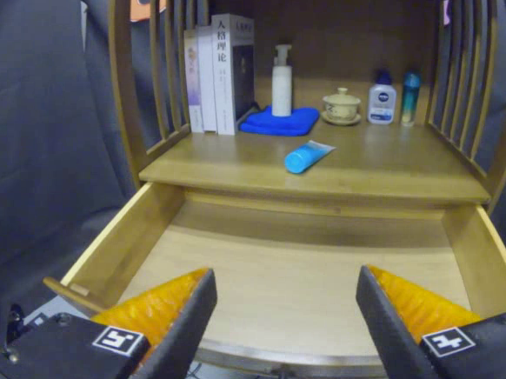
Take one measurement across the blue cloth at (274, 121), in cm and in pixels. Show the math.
Physical size: about 14.2 cm
Edge pixels: (243, 121), (315, 122)
Apparent size = sqrt((315 - 243)^2 + (122 - 121)^2) = 72 px
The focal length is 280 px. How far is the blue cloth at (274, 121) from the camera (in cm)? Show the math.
Depth = focal length * physical size / apparent size = 280 * 14.2 / 72 = 55.2 cm
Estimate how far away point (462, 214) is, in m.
0.364
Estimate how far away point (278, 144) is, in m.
0.482
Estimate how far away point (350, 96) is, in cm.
57.8
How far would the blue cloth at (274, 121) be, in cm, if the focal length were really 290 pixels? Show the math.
Depth = focal length * physical size / apparent size = 290 * 14.2 / 72 = 57.2 cm
